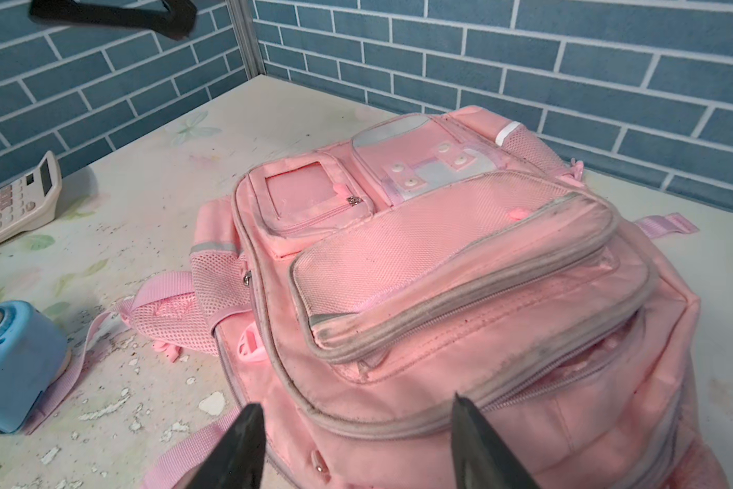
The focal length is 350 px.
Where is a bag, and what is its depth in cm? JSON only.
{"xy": [414, 264], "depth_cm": 24.6}
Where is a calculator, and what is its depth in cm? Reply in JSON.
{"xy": [16, 209], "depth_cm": 47.7}
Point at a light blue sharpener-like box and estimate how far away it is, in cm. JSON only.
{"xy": [19, 357], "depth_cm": 28.0}
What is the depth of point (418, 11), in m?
0.514
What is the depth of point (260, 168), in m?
0.430
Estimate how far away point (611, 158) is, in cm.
45.6
